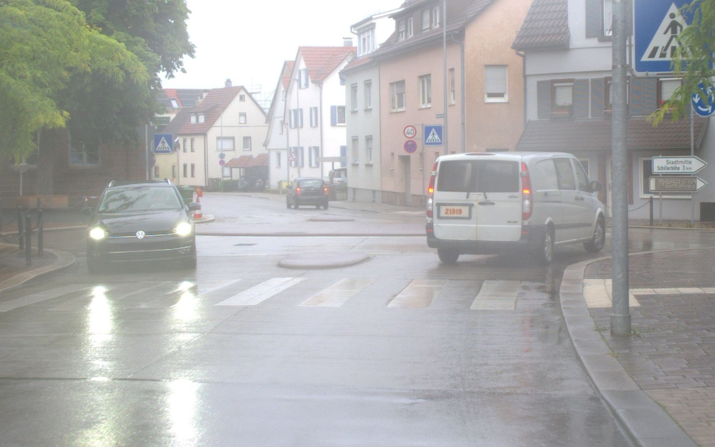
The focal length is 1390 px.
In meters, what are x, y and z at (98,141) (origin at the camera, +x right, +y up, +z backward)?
(-8.55, 2.70, -45.98)

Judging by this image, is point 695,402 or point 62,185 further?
point 62,185

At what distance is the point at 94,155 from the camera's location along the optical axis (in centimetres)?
5031

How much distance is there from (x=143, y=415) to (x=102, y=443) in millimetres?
954

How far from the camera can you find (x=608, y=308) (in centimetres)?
1587

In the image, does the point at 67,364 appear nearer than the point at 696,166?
Yes

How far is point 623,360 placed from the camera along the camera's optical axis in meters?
13.0

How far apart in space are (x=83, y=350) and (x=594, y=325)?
4.75 meters

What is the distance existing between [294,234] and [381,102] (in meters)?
41.5

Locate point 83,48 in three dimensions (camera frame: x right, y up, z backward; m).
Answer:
(-5.07, 3.23, -25.80)

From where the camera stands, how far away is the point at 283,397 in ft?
32.4

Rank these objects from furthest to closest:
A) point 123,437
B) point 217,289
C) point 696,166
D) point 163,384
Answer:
point 696,166, point 217,289, point 163,384, point 123,437

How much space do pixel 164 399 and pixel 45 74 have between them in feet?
48.5

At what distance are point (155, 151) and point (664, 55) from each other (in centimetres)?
3878

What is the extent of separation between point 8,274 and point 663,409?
1439 centimetres

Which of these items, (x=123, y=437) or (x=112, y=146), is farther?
(x=112, y=146)

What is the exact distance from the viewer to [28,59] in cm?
2340

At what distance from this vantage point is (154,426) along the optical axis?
8635 mm

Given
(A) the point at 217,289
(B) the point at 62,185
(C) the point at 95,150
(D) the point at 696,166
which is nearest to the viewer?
(A) the point at 217,289

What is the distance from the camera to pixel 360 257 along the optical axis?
23288mm

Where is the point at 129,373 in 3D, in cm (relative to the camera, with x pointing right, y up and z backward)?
(-179, -117, -1095)

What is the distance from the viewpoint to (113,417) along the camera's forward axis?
8982 mm

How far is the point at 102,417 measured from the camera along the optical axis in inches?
353
